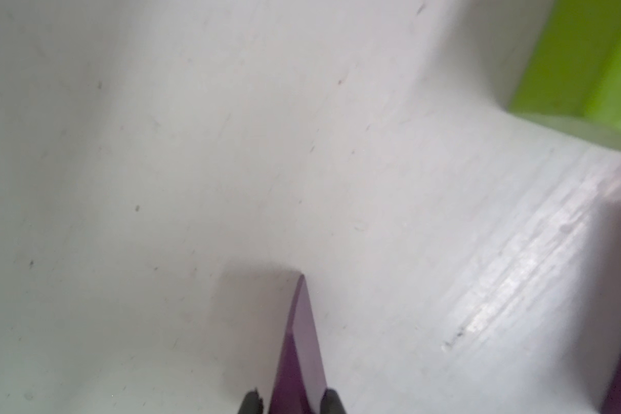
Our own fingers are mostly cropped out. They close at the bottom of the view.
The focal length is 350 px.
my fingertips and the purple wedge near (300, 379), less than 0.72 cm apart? No
